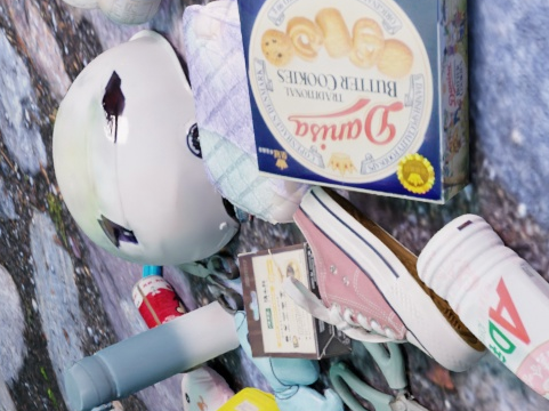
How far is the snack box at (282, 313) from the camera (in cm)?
105.8
